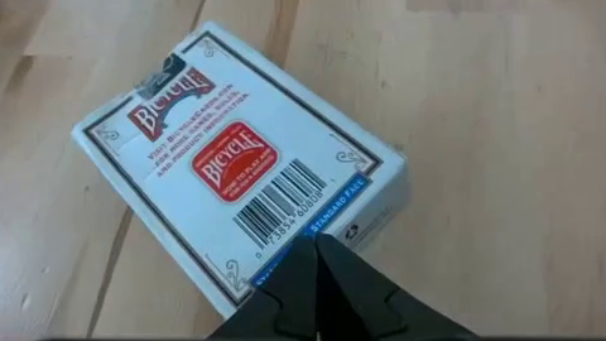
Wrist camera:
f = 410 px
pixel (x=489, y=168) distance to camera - 10.3 centimeters.
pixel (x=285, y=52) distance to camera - 13.0 centimeters.
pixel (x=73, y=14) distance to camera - 15.6 centimeters.
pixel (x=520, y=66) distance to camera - 11.5 centimeters.
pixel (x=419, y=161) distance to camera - 10.7 centimeters.
